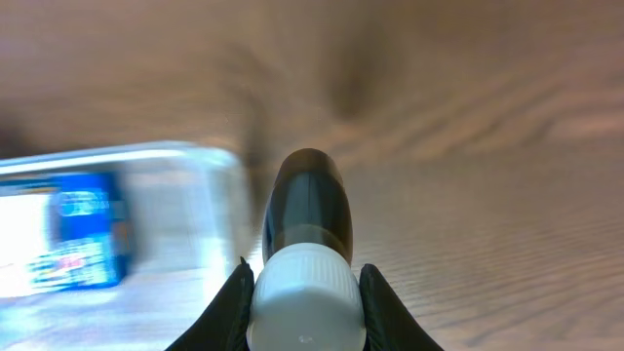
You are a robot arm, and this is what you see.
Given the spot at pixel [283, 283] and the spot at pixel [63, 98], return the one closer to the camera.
The spot at pixel [283, 283]

